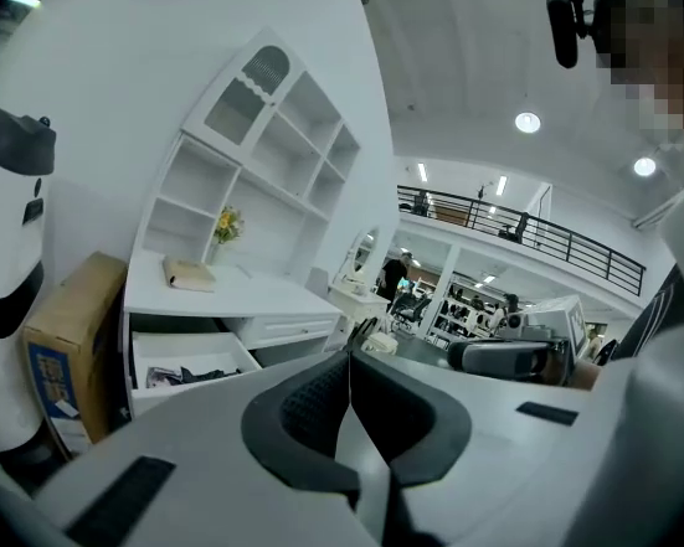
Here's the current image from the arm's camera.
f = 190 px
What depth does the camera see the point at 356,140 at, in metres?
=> 1.242m
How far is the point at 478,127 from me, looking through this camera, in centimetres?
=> 336.6cm
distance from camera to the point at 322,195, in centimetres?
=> 139.6cm
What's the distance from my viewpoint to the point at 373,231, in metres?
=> 2.505m
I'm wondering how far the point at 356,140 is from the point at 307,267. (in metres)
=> 1.061m
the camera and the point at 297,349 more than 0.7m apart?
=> yes
